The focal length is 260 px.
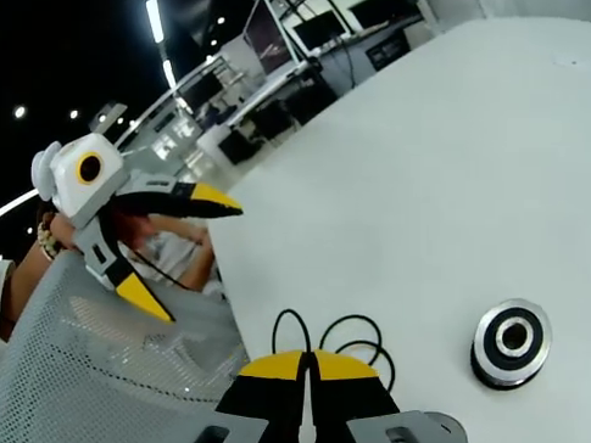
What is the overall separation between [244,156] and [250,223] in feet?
11.337

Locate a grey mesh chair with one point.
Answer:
[99, 387]

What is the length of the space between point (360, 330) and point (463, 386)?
77 millimetres

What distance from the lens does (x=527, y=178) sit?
139mm

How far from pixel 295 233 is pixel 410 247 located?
13.0 cm

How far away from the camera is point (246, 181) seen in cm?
49.3

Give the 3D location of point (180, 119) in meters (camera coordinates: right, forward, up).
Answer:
(-2.117, 4.147, 1.860)

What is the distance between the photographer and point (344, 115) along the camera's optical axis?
45.6 centimetres

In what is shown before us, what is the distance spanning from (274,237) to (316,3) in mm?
4124

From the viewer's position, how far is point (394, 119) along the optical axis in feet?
1.076

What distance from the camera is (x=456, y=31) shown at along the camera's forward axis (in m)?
0.549

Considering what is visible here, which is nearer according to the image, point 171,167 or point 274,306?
point 274,306

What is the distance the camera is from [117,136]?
3.941 m

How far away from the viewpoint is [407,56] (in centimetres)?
54.8

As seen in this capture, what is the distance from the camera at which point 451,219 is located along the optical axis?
0.545 feet

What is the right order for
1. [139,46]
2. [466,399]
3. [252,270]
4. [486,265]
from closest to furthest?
[466,399], [486,265], [252,270], [139,46]

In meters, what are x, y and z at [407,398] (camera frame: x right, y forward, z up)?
(0.058, 0.104, -0.095)
